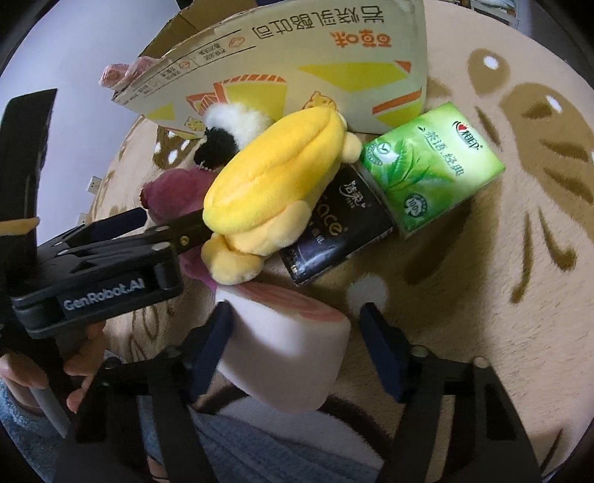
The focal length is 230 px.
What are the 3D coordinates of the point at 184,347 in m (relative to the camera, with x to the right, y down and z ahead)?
(-0.042, 0.038, 0.074)

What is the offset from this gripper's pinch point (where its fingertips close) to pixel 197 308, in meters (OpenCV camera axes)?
(-0.083, 0.015, 0.044)

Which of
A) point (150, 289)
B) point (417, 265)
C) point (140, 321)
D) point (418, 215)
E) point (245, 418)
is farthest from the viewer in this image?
point (140, 321)

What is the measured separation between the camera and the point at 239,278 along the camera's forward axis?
10.0 centimetres

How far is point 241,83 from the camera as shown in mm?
113

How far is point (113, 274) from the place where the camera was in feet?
0.21

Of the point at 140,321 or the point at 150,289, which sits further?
the point at 140,321

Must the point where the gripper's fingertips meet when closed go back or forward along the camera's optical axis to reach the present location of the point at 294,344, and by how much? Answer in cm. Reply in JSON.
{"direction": "back", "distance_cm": 3.9}

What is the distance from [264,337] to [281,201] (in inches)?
2.30

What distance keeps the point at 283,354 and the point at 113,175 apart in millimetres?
431

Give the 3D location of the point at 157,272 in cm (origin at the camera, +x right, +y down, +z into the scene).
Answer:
(-5.0, 0.9, 7.2)

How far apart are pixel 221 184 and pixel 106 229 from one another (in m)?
0.12

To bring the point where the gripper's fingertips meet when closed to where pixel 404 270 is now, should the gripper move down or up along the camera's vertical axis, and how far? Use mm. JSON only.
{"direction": "up", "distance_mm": 23}

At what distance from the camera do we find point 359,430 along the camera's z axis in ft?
0.37

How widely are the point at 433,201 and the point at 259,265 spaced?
0.09 m

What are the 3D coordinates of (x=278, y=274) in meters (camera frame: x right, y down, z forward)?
(-0.012, 0.018, 0.150)

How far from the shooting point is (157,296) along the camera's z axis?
0.07 meters

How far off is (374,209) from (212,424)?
21.2 cm

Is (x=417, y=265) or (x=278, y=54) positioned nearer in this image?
(x=278, y=54)

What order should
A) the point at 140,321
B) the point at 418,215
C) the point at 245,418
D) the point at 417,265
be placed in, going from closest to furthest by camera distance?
the point at 418,215 < the point at 417,265 < the point at 245,418 < the point at 140,321

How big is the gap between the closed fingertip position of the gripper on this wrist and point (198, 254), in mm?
70

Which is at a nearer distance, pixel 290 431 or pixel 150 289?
pixel 150 289

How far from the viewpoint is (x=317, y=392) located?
0.299ft

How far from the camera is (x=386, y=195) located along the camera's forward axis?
0.10 m

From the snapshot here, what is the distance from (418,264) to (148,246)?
0.14 m

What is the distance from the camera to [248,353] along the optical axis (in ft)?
0.32

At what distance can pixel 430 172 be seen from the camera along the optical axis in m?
0.10
